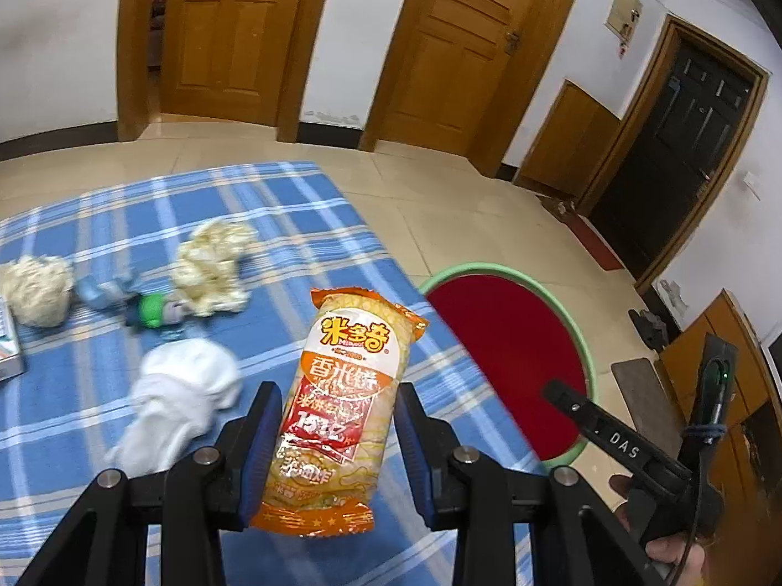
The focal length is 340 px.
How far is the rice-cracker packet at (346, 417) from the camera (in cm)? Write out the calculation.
Physical size ≈ 3.5 cm
Edge pixels: (286, 402), (389, 429)
Apparent size = √((389 - 286)² + (429 - 402)²) = 106 px
Depth = focal length · physical size / apparent size = 340 · 3.5 / 106 = 11.2 cm
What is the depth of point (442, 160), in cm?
196.8
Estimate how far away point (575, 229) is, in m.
1.928
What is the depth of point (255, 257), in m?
0.271
